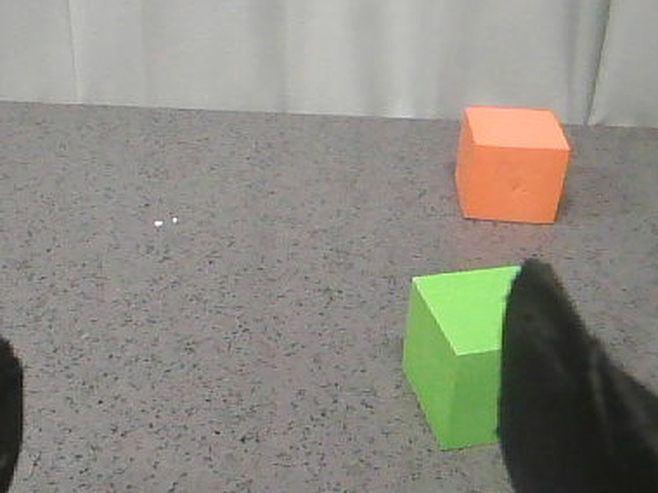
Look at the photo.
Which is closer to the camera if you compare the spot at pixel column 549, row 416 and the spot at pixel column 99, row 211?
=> The spot at pixel column 549, row 416
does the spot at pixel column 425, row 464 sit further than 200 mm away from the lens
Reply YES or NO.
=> YES
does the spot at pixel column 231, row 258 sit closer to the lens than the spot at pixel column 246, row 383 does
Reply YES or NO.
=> NO
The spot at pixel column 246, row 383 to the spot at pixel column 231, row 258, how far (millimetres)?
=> 115 mm
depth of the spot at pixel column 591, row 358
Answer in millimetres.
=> 95 mm
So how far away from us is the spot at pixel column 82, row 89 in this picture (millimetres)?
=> 732 mm
